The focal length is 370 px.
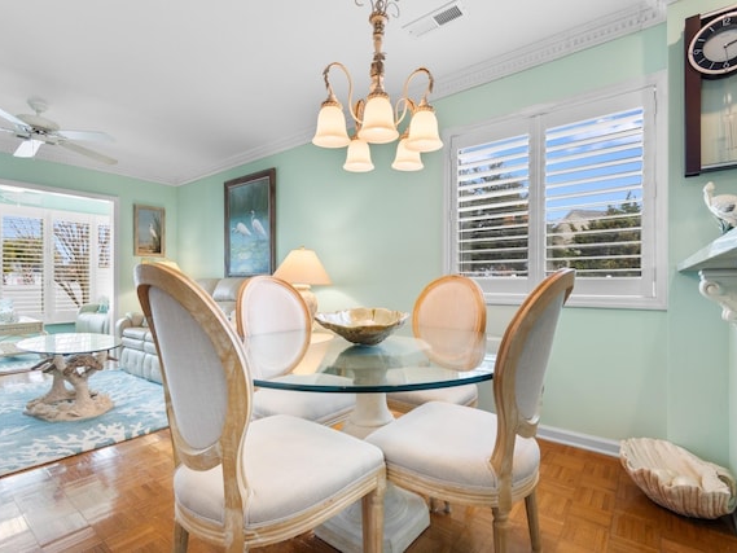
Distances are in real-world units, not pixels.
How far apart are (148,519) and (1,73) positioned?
3.29m

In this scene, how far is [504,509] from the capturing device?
105 centimetres

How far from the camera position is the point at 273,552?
1.39 meters

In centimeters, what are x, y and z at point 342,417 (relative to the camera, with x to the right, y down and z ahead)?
(-13, 68, 180)

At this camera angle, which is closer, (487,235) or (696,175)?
(696,175)

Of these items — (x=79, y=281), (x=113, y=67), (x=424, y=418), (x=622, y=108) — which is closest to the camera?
(x=424, y=418)

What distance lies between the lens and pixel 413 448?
1149 mm

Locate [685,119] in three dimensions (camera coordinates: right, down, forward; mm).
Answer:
(1502, -742, 1761)

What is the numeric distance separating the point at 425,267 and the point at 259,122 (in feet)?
7.13

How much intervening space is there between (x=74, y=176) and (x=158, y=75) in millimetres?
2825

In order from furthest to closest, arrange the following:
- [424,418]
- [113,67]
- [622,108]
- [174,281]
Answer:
[113,67]
[622,108]
[424,418]
[174,281]

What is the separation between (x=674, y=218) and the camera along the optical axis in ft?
5.99

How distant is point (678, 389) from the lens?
1.80 meters

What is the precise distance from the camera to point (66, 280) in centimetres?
599

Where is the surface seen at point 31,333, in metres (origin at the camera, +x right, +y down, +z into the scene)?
(-4.31, 0.73, 4.72)

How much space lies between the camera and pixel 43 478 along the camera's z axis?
191 centimetres

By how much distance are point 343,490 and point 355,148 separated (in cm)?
152

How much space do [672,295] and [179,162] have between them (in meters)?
5.17

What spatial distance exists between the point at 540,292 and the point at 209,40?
8.31 feet

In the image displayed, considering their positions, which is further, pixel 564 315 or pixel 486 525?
pixel 564 315

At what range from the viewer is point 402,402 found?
1.85 metres

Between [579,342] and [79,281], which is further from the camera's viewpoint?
[79,281]

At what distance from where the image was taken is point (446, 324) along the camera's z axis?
220cm
